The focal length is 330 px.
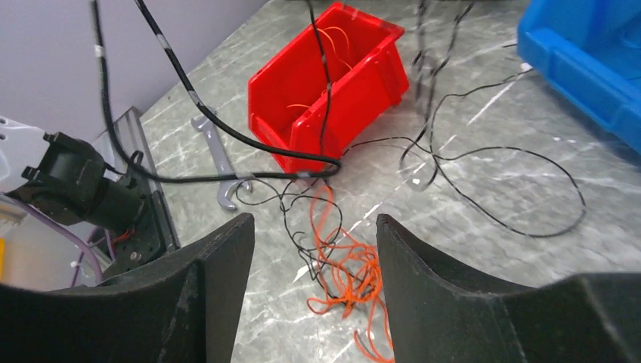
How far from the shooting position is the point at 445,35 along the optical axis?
392 mm

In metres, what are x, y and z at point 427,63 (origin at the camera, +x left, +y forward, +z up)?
(-0.118, 0.382, 0.137)

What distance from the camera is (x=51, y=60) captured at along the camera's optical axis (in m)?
0.556

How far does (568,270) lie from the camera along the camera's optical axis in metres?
0.230

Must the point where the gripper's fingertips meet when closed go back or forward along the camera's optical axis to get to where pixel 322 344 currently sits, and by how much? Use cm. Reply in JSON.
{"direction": "forward", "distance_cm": 13.0}

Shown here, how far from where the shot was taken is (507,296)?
0.040 metres

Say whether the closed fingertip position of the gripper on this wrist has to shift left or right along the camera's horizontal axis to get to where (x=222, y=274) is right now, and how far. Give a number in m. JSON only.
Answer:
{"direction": "left", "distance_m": 0.026}

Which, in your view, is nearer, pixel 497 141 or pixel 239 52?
pixel 497 141

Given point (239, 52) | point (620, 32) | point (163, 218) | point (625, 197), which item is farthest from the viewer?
point (239, 52)

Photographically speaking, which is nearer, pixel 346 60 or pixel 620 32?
pixel 620 32

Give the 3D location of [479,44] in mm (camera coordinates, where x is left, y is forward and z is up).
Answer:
(-171, 363, 151)

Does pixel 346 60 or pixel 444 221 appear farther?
pixel 346 60

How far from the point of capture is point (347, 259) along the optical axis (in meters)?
0.307

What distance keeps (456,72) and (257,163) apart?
0.854 feet

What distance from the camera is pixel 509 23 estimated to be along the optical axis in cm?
35.8

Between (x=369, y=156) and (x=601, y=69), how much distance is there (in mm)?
201

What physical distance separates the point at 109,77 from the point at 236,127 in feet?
1.081

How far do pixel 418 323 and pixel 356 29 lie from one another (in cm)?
35.4

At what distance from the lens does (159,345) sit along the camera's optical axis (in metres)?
0.064

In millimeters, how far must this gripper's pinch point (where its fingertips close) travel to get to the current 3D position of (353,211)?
184

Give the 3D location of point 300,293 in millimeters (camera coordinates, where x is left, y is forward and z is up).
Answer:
(25, 311, -107)

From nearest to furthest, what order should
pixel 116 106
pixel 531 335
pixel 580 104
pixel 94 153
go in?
pixel 531 335 < pixel 580 104 < pixel 94 153 < pixel 116 106

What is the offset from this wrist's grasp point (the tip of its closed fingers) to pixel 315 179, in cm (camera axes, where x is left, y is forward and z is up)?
(0.6, 22.1, 1.9)

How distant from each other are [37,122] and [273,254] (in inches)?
22.38

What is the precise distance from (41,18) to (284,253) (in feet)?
1.834

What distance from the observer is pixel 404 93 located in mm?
376

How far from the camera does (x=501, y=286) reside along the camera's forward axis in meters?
0.069
